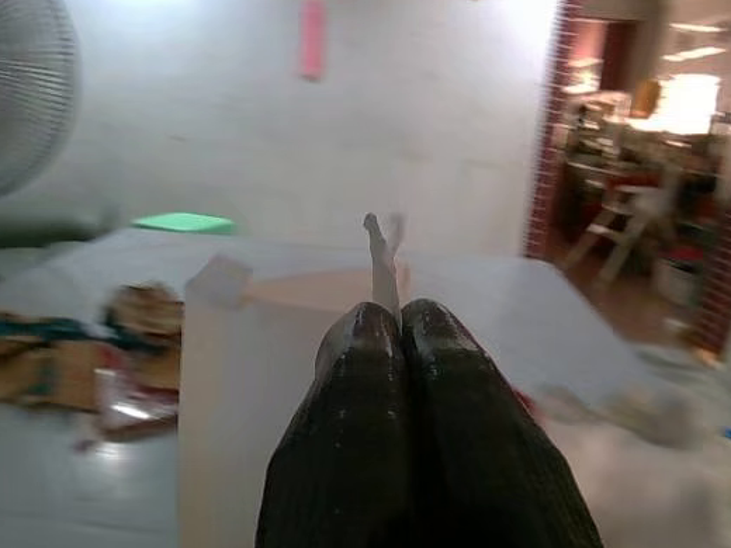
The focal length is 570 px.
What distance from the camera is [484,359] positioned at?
76 millimetres

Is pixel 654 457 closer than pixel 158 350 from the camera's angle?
Yes

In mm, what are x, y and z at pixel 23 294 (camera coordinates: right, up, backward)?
(-436, -26, -708)

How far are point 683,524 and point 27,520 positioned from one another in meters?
0.341

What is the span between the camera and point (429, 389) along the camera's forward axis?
7.0 centimetres

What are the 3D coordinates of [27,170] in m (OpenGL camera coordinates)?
(-0.521, 0.159, -0.861)

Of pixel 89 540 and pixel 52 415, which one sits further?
pixel 52 415

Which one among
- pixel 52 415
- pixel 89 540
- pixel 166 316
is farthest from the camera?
pixel 166 316

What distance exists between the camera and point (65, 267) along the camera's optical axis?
773 mm

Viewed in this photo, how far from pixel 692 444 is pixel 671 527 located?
5.0 centimetres

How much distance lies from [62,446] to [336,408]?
1.232 ft

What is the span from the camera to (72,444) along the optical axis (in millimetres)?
370

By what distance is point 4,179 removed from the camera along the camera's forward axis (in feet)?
2.838

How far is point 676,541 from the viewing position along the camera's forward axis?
280 mm

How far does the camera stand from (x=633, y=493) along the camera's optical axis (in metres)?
0.294

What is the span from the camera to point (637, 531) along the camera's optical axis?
0.285 metres

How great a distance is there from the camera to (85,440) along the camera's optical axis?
376 mm

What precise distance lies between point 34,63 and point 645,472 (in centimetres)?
91.8

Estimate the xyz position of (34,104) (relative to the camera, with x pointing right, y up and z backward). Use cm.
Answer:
(-49.8, 25.4, -84.1)

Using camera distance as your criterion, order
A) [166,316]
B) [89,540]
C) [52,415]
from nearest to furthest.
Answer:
[89,540]
[52,415]
[166,316]

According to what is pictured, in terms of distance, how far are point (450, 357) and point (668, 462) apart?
0.282m

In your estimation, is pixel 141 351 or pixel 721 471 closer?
pixel 721 471

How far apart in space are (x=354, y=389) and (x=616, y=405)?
366mm
